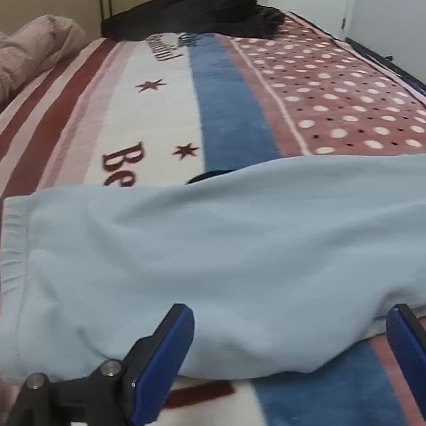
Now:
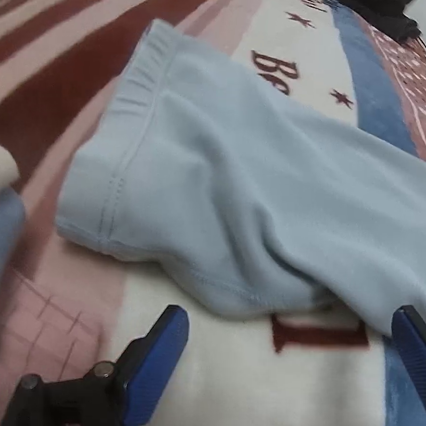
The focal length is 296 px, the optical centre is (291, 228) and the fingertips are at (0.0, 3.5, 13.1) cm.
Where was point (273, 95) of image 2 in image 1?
[105, 205]
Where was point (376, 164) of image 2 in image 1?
[210, 208]
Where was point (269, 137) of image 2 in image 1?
[98, 251]
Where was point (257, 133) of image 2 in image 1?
[90, 253]
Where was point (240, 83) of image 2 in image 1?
[80, 208]
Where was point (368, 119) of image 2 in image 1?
[216, 155]
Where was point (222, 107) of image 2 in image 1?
[68, 242]
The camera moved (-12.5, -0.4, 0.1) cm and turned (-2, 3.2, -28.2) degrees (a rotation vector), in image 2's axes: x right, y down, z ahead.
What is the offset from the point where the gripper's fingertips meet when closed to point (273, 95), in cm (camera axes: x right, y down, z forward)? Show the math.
Match in image 1: (105, 205)
Lens distortion: too large to triangulate
Depth ~ 19.2 cm
Right of the camera ~ -1.2 cm
Down from the camera ~ -9.3 cm
Offset = (right, down, depth) - fingertips = (-1.2, -9.3, 19.2) - (0.0, 3.5, 13.1) = (-1.2, -12.8, 6.1) cm
If I closed now, would that point be between the fingertips? no
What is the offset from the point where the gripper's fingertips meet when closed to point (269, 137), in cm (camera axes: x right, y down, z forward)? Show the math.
Match in image 1: (98, 251)
Lens distortion: too large to triangulate
Depth ~ 17.1 cm
Right of the camera ~ -1.3 cm
Down from the camera ~ -5.5 cm
Offset = (right, down, depth) - fingertips = (-1.3, -5.5, 17.1) - (0.0, 3.5, 13.1) = (-1.3, -9.0, 4.0) cm
If I closed now, would that point be between the fingertips? no
